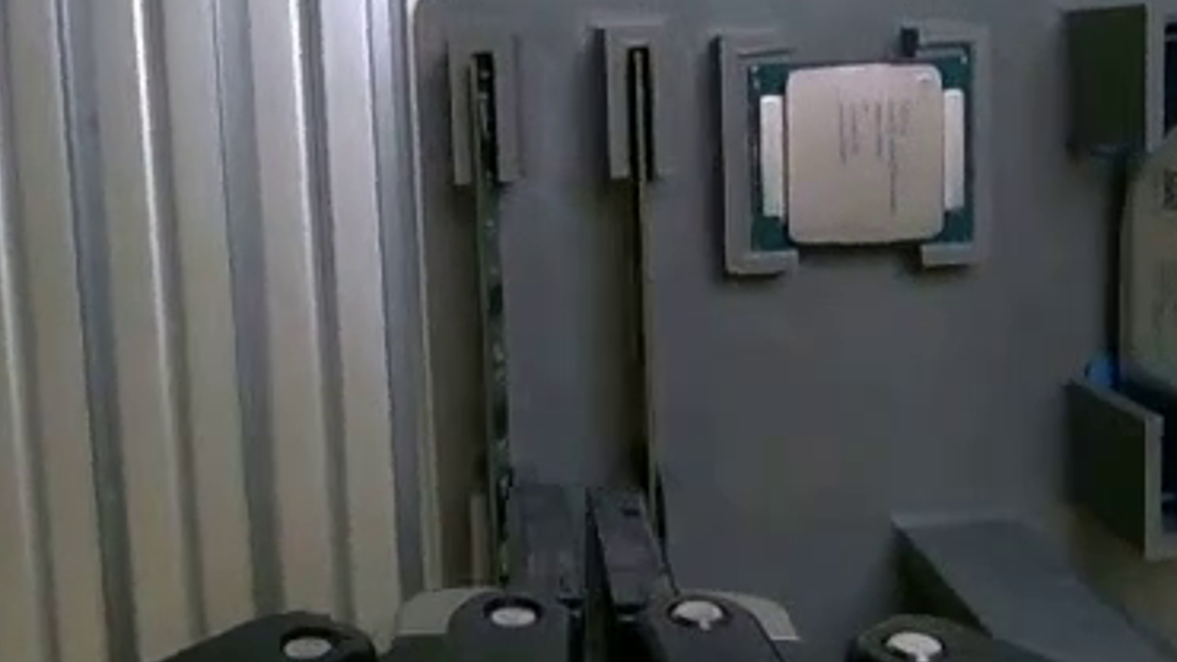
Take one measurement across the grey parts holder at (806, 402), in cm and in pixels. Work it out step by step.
True size ≈ 17.2 cm
Opposite edges: (432, 317), (1109, 290)
Size in the image = √((1109 - 432)² + (317 - 290)²) = 678 px
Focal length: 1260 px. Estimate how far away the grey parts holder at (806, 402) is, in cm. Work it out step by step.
Depth = focal length · true size / size in the image = 1260 · 17.2 / 678 = 32.0 cm
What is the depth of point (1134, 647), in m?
0.241
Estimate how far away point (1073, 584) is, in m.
0.277
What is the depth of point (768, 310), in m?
0.316
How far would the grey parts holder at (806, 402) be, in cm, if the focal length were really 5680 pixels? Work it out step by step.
Depth = focal length · true size / size in the image = 5680 · 17.2 / 678 = 144.1 cm
